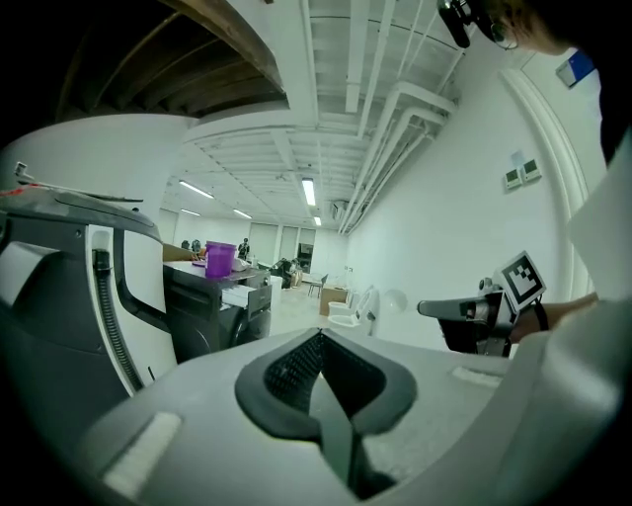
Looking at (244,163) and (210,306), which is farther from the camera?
(244,163)

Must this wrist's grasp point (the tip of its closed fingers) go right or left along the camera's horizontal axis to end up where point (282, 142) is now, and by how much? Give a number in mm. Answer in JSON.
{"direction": "left", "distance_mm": 462}

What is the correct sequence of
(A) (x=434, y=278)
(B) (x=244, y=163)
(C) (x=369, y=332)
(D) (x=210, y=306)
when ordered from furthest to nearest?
(B) (x=244, y=163) → (C) (x=369, y=332) → (A) (x=434, y=278) → (D) (x=210, y=306)

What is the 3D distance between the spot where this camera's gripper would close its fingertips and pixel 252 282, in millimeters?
807

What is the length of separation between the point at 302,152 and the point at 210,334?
2494 mm

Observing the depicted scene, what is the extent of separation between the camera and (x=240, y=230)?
4.796 meters

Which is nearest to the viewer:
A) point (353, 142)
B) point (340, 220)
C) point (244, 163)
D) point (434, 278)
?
point (434, 278)

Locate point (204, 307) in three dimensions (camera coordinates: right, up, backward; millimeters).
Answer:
(-493, -238, -546)

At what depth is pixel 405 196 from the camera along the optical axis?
1530 mm

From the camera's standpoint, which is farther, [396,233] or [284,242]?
[284,242]

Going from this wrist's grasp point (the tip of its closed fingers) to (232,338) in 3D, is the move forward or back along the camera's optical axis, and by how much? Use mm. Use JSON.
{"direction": "forward", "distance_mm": 527}

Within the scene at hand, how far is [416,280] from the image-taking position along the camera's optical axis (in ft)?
3.736

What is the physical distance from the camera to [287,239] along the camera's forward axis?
196.91 inches

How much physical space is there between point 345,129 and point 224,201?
4.444 metres

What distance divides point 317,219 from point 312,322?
3.030 m

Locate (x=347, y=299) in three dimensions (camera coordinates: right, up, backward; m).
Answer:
(0.632, -0.970, -3.027)

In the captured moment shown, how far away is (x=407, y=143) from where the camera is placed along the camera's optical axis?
4.152 ft

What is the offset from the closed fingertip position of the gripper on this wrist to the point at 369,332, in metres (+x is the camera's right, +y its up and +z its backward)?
(0.756, -1.088, -1.840)

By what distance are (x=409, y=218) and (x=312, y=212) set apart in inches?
131.91

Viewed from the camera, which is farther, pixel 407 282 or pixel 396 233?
pixel 396 233

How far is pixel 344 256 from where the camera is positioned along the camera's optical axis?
4.861 m

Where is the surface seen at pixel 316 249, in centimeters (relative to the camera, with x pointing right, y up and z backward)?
(-1.8, 14.6, -496.0)

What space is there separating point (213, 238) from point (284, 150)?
4.190 m

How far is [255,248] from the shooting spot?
5.065 metres

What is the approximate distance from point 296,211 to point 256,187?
165.9 cm

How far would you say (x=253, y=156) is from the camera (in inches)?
87.95

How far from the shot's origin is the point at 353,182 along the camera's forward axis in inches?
92.60
